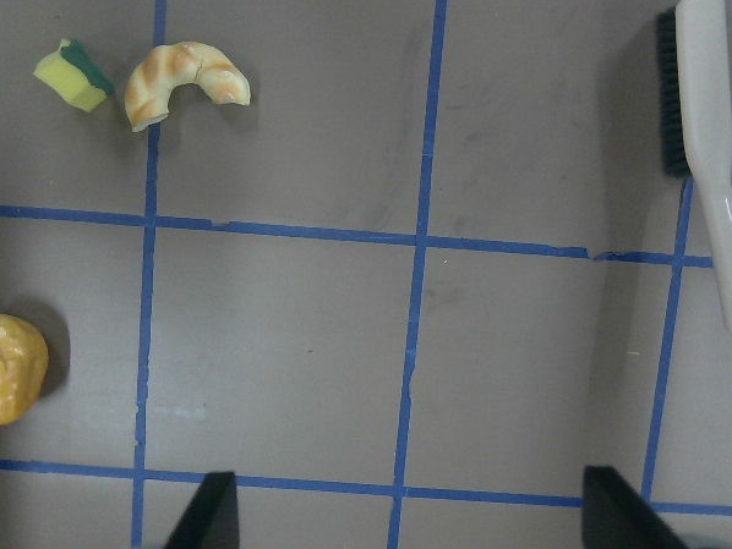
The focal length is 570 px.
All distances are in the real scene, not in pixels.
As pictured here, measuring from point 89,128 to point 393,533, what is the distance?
0.470 m

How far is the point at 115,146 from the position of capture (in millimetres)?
506

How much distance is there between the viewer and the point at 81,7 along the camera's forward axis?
0.493 meters

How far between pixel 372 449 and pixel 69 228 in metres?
0.346

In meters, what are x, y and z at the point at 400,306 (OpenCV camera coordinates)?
(0.032, 0.029, 0.524)

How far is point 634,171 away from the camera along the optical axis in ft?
1.682

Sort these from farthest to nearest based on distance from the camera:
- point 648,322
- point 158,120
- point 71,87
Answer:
point 648,322 > point 158,120 > point 71,87

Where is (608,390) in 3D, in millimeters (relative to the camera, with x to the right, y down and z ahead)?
(230, 110, 534)

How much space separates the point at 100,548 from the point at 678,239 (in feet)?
2.037

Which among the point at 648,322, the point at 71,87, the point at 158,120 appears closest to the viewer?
the point at 71,87

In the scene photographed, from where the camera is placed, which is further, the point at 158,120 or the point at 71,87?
the point at 158,120

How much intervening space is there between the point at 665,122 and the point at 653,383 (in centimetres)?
24.2

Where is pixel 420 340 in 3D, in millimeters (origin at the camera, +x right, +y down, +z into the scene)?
(51, 62, 527)

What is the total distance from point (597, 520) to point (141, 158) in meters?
0.481

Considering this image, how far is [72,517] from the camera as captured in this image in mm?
542

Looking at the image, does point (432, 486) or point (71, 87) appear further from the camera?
point (432, 486)

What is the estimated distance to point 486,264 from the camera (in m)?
0.520

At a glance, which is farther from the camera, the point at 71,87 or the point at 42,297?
the point at 42,297

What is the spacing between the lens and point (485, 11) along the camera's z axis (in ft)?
1.626

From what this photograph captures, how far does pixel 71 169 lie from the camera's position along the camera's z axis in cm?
50.7

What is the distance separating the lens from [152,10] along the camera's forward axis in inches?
19.49

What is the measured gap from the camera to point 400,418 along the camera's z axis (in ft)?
1.755

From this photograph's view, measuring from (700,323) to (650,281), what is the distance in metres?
0.064
